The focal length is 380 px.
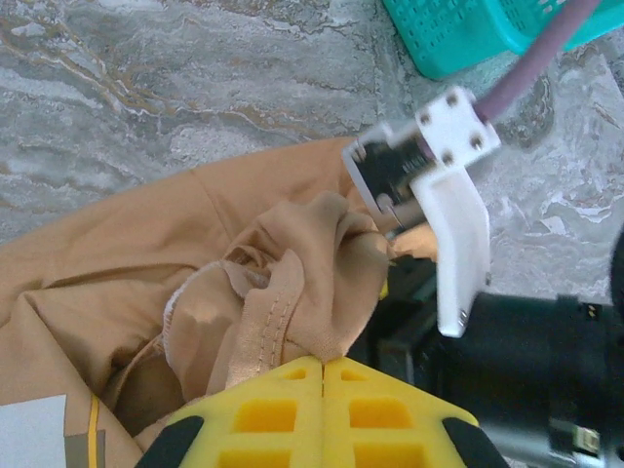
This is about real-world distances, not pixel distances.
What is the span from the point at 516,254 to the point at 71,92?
0.375 meters

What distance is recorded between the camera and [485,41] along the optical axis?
0.263 meters

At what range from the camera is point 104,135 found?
23.2 cm

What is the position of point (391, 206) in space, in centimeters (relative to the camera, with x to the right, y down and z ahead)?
(2.5, -1.0, 12.8)

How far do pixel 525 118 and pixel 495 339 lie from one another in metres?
0.351

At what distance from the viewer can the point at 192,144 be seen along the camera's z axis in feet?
0.831

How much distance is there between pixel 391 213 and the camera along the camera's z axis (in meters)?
0.129

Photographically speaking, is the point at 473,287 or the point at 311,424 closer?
the point at 311,424

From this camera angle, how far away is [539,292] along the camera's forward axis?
363 millimetres

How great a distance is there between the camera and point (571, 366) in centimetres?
11.1

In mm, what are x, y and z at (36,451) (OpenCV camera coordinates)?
(-117, 90, 158)

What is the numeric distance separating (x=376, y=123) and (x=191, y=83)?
14.7cm

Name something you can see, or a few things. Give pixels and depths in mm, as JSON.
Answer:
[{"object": "crumpled tan-orange cotton t-shirt", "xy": [195, 244], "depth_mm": 196}]

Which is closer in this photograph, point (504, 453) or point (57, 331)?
point (504, 453)

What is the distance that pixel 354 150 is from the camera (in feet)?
0.427

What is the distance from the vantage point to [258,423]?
0.234 ft

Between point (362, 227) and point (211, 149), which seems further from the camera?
point (211, 149)

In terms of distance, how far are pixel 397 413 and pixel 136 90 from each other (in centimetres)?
25.1
